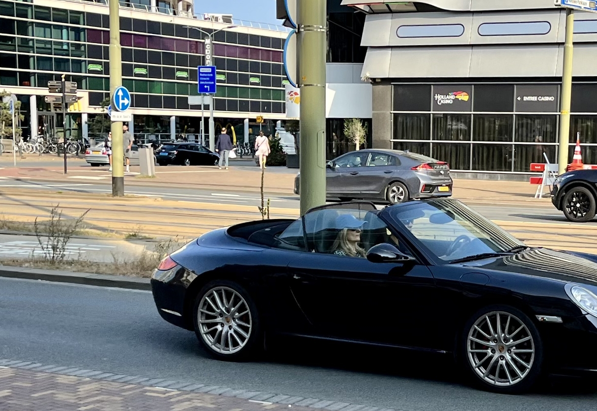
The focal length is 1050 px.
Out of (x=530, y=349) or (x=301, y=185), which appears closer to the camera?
(x=530, y=349)

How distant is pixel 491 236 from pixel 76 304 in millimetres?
5110

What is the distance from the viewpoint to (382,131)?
41849 millimetres

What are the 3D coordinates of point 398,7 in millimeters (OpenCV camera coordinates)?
(3845, -7561, 40839)

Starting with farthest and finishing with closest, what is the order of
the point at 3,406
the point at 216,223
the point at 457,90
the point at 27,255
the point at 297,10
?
1. the point at 457,90
2. the point at 216,223
3. the point at 27,255
4. the point at 297,10
5. the point at 3,406

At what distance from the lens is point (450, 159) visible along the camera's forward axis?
40.4 m

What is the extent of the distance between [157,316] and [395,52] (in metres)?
31.7

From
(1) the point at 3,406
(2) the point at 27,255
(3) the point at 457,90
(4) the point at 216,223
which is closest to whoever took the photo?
(1) the point at 3,406

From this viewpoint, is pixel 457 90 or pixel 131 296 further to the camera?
pixel 457 90

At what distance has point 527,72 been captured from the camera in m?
38.0

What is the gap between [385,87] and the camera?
41.8m

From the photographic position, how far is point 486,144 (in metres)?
39.5

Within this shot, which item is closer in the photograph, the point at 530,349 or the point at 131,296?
the point at 530,349

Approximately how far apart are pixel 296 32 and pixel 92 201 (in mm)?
17291

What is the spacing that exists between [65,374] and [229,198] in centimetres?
2010

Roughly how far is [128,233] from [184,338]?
8.98 m

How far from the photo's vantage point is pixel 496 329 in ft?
24.4

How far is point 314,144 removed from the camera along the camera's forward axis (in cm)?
1104

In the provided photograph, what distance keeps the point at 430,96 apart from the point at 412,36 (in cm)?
236

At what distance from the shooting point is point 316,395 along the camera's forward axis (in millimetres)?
7457

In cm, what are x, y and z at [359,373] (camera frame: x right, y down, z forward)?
(47, 131, 820)

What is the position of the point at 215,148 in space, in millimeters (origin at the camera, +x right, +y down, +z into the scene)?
(-5898, -4070, 77785)

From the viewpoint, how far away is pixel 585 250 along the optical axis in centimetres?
1598
